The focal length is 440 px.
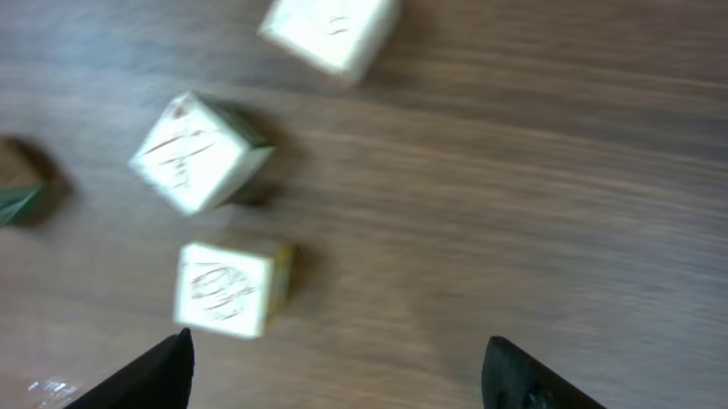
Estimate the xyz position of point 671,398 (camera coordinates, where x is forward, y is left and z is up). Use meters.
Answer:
(0.169, -0.114, -0.072)

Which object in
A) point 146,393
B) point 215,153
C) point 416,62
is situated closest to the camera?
point 146,393

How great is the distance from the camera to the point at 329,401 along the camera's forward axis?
180mm

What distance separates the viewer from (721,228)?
160mm

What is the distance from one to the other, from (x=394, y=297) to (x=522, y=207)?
0.193 feet

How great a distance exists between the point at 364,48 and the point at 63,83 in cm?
13.0

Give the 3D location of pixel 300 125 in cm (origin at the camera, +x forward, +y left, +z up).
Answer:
(16.7, 2.5, 3.1)

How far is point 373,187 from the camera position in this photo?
0.168 m

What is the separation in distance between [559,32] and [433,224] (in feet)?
0.267

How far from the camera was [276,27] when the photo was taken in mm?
134

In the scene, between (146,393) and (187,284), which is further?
(187,284)

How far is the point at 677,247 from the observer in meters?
0.162

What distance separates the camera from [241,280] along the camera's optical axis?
14.4 centimetres

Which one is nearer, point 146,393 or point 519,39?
point 146,393

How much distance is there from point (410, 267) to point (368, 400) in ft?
0.192

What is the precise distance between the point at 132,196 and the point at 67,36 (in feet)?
0.232

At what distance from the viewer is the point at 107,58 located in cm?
17.0

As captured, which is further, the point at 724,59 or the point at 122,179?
the point at 122,179

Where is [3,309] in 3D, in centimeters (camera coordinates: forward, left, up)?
(18.7, 16.4, -4.8)

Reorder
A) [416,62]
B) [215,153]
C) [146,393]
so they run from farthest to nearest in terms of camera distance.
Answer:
[416,62]
[215,153]
[146,393]

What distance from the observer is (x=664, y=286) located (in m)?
0.164

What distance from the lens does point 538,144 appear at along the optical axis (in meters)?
0.161
